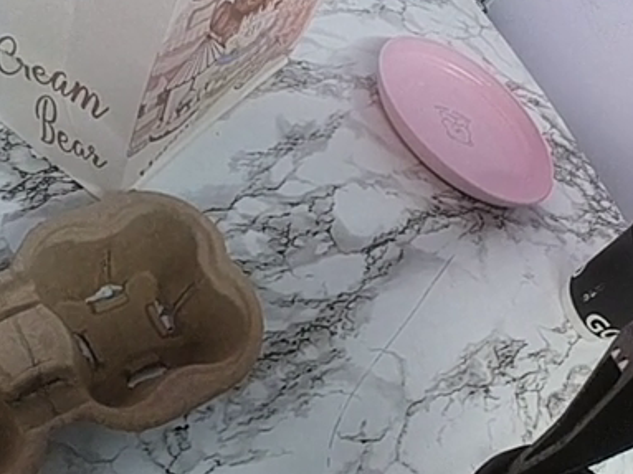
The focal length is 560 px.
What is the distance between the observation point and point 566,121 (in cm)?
72.4

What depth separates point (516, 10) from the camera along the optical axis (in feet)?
2.52

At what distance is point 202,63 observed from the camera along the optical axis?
263 mm

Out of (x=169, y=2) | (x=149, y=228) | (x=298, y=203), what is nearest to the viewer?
(x=169, y=2)

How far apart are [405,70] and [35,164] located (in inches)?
13.32

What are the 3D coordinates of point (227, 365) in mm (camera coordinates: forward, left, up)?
(235, 39, -55)

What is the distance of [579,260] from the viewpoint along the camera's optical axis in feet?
1.63

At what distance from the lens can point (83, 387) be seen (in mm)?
206

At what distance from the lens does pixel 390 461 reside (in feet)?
0.95

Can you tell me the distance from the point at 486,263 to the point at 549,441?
10.18 inches

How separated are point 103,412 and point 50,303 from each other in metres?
0.07

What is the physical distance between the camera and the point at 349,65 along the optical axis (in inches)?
18.96

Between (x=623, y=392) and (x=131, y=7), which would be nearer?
(x=623, y=392)

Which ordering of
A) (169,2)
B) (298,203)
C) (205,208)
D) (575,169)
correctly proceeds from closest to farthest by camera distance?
(169,2) < (205,208) < (298,203) < (575,169)

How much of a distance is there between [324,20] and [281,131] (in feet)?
0.57

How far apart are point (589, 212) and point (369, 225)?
12.35 inches

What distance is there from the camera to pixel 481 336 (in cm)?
37.6

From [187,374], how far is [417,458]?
152mm

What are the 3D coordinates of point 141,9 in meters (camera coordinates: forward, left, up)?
(0.204, 0.069, 0.092)

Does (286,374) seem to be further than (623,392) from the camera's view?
Yes

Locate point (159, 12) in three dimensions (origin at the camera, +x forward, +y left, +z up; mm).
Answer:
(201, 61, 88)

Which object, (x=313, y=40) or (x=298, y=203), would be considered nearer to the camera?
(x=298, y=203)

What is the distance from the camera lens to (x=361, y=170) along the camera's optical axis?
0.41 meters
